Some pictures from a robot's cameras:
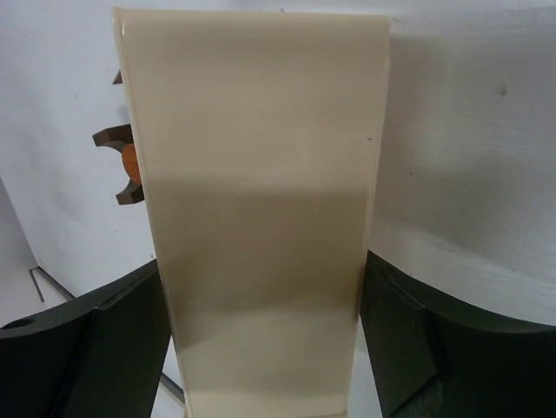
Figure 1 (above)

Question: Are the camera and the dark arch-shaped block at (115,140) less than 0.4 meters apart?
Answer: Yes

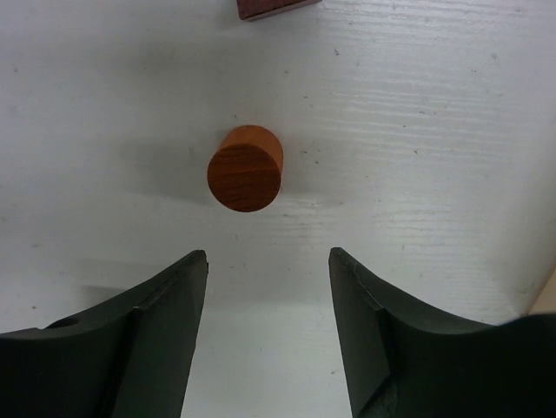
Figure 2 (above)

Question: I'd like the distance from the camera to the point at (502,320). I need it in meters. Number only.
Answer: 0.201

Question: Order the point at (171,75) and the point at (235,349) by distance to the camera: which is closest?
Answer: point at (171,75)

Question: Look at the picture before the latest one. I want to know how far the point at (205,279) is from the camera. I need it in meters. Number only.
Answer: 0.116

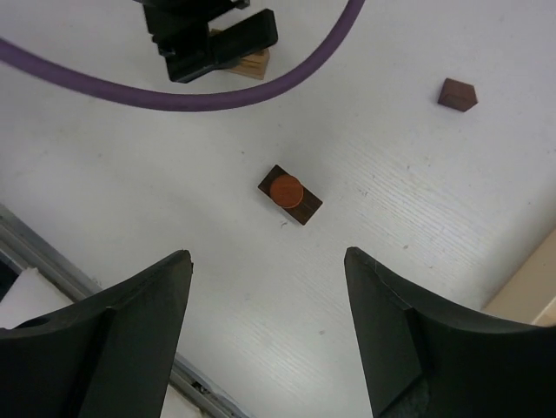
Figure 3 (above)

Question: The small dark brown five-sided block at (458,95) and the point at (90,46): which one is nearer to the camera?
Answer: small dark brown five-sided block at (458,95)

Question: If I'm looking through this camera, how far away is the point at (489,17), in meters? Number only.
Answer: 0.346

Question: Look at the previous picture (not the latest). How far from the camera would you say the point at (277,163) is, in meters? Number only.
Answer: 0.131

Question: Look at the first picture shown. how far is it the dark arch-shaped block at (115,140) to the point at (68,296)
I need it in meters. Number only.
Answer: 0.544

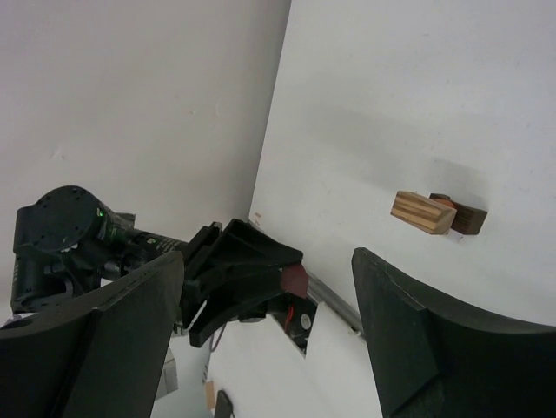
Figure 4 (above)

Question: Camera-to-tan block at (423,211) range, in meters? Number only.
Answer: 0.359

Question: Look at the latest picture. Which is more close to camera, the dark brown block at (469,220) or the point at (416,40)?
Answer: dark brown block at (469,220)

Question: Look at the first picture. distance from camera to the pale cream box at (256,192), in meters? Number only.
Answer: 0.104

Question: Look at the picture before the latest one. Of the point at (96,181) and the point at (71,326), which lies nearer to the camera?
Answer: point at (71,326)

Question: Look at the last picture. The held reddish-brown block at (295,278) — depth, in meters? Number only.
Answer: 0.333

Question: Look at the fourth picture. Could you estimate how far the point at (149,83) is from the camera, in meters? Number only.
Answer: 0.741

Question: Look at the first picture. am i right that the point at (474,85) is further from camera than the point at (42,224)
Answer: No

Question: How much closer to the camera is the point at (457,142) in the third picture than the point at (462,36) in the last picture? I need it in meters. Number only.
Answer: 0.071

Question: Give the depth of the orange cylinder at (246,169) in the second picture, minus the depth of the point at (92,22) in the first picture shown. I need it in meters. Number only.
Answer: -0.129

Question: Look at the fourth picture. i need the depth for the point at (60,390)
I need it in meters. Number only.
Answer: 0.067

